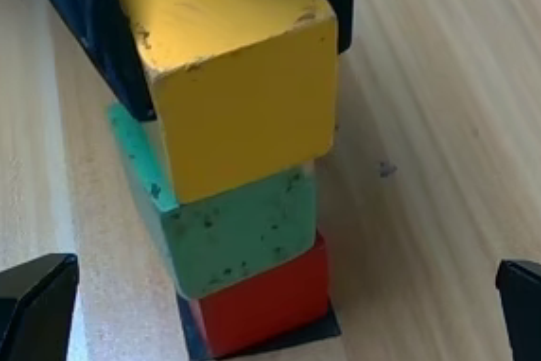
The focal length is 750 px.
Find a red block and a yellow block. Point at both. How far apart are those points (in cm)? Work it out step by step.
Red block: pixel (263, 299), depth ≈ 22.0 cm
Yellow block: pixel (224, 38), depth ≈ 15.3 cm
Difference across the image ≈ 5.9 cm
Depth difference = 22.0 - 15.3 = 6.7 cm
Distance = √(difference across the image² + depth difference²) = √(5.9² + 6.7²) = 8.9 cm
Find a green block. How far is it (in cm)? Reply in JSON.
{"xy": [231, 214], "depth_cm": 18.6}
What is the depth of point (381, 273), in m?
0.252
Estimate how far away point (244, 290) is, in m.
0.213
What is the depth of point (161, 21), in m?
0.158
